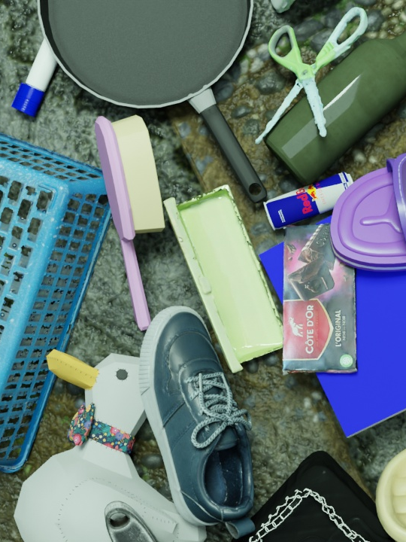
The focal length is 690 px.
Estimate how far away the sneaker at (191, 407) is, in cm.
69.6
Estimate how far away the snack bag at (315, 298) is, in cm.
69.2
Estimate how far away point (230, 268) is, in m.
0.681
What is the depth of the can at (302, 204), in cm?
72.5
